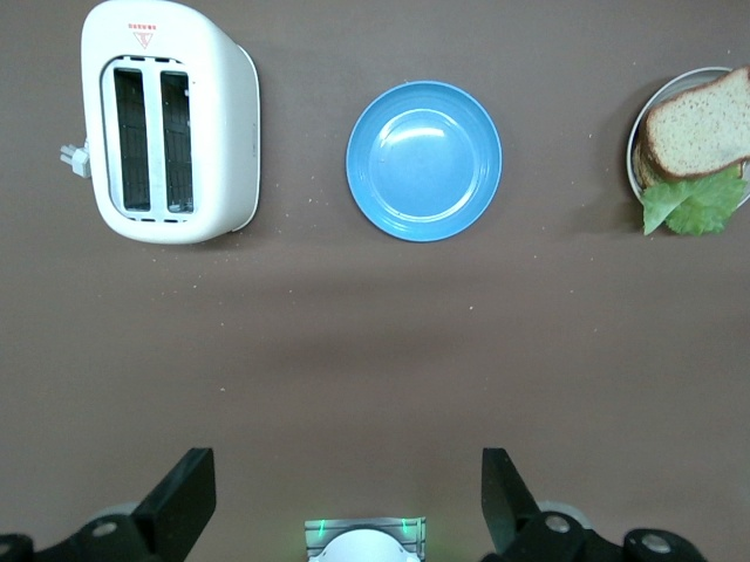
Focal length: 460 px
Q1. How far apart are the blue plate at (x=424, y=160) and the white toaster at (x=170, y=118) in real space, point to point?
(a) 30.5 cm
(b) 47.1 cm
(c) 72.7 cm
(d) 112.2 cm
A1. a

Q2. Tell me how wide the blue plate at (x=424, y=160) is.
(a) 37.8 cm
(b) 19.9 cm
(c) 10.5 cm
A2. b

